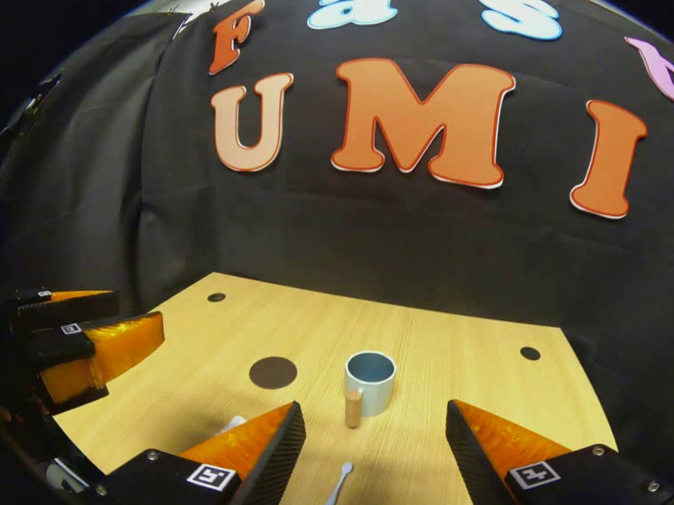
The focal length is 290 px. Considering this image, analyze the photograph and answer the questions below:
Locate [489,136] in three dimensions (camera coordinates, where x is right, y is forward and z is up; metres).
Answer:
(0.250, 0.422, 0.242)

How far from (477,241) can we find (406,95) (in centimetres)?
33.9

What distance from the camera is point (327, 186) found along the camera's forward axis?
573 mm

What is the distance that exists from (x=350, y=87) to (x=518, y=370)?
66.9cm

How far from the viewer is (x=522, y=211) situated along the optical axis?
0.46m

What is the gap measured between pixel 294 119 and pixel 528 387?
71.9cm

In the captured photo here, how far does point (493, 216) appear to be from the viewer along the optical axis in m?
0.48

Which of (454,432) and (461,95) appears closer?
(454,432)

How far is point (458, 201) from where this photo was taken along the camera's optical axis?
0.50 metres

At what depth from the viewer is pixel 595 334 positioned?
46.7 cm

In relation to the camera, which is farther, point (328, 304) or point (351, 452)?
point (328, 304)

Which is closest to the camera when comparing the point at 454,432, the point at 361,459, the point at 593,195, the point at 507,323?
the point at 454,432

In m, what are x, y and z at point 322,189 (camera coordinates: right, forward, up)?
(-0.029, 0.580, 0.146)

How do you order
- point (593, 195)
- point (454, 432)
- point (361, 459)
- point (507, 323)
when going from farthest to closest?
point (507, 323) > point (593, 195) > point (361, 459) > point (454, 432)

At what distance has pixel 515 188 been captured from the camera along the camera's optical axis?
44.6 cm

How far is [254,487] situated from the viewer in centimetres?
5.5

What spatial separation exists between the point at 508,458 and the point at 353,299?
0.61 m

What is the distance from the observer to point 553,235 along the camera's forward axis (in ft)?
1.47

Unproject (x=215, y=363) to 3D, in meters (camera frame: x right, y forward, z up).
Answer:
(-0.224, 0.455, -0.214)

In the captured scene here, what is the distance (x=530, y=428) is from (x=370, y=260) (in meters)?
0.48

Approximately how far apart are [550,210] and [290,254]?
0.56 m

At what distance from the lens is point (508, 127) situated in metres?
0.40
